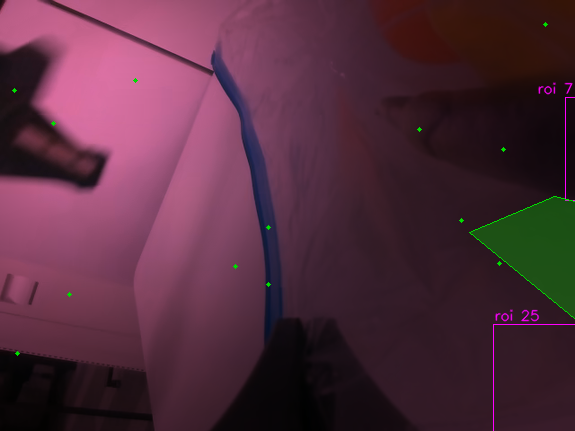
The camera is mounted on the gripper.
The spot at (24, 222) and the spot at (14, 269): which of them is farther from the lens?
the spot at (14, 269)
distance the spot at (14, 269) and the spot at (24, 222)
55.9 cm
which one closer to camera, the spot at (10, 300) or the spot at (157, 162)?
the spot at (157, 162)
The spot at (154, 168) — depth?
78.9 cm
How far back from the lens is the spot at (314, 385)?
9.2 cm
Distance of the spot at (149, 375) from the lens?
60.0 cm
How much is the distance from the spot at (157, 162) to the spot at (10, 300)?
77.6 cm
